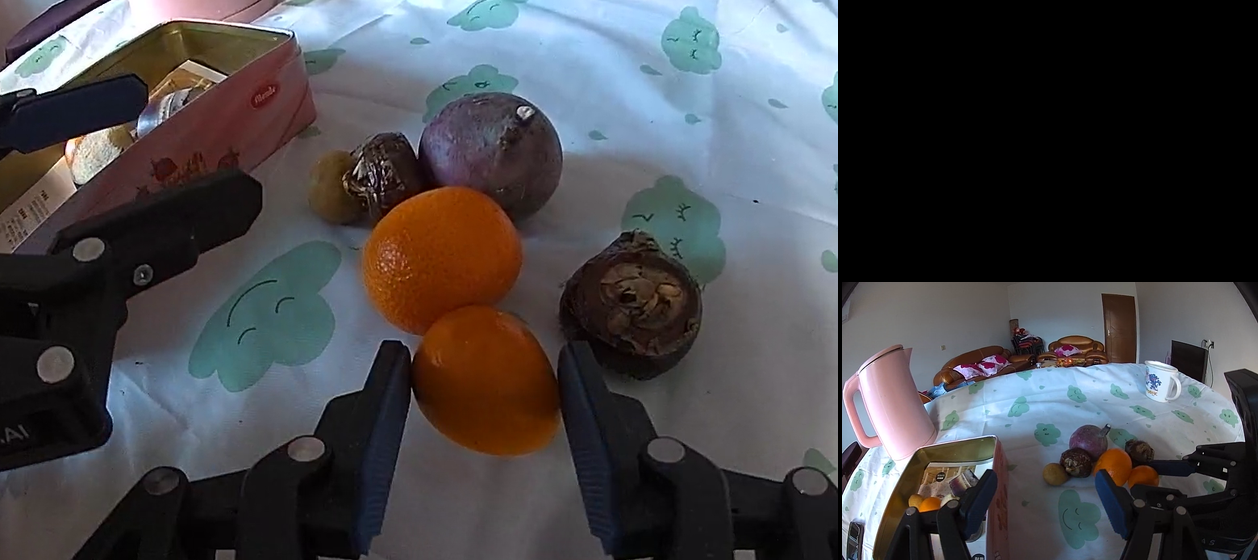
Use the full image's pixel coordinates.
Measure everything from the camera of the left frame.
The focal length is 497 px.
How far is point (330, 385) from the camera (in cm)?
14.1
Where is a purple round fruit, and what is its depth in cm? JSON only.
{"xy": [492, 153], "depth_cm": 15.8}
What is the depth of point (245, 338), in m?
0.151
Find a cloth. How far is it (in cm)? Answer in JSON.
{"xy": [796, 438], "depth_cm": 12.1}
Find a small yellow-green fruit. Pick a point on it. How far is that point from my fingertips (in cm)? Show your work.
Where the fingertips would meet: pixel (485, 363), depth ≈ 12.9 cm
Small yellow-green fruit: pixel (333, 199), depth ≈ 18.0 cm
Ahead = object depth − fingertip depth = 18.0 − 12.9 = 5.1 cm
Right of the fingertips ≈ -5.6 cm
Down from the fingertips ≈ -4.7 cm
Distance = √(ahead² + right² + down²) = √(5.1² + (-5.6)² + (-4.7)²) = 8.9 cm
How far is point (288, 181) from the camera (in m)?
0.211
